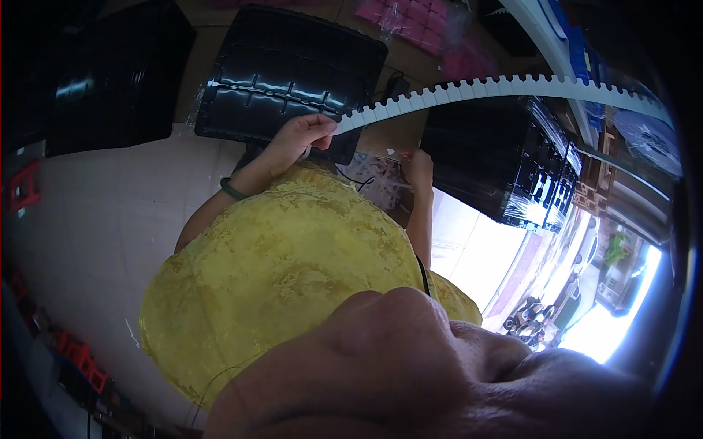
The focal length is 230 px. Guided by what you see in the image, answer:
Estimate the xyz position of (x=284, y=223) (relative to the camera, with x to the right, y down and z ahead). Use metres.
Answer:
(-0.068, -0.014, 0.257)

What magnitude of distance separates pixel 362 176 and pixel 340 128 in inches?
35.30

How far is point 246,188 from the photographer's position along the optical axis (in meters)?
0.333

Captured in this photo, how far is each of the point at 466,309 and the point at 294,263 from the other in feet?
0.746

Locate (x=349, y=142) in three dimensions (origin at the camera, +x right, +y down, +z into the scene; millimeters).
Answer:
(15, -212, 489)

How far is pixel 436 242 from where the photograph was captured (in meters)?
1.955

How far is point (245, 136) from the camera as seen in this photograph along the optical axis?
15.84 inches

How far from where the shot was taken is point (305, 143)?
33.4cm

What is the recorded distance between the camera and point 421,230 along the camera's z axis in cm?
48.0

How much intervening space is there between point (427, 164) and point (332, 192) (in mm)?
268

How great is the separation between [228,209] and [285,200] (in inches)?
2.88

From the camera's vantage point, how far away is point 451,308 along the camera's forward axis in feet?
0.797

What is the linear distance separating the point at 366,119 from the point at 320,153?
17.9 cm

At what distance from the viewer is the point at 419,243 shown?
483 mm

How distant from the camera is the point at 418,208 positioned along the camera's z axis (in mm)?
478

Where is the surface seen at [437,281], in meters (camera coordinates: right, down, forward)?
(0.136, 0.067, 0.301)

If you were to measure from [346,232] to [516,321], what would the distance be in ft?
16.287

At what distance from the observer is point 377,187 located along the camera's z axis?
4.095ft
